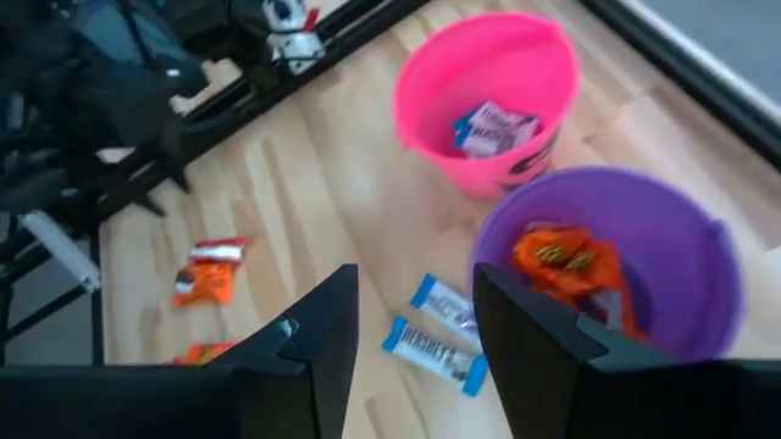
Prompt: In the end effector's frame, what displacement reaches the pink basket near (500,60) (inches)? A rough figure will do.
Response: right: 4 in, up: 3 in and forward: 12 in

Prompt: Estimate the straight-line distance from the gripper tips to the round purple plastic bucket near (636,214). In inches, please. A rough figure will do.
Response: 9 in

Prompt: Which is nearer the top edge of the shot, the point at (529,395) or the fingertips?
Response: the fingertips

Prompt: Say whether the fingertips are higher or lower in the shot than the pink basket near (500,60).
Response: lower

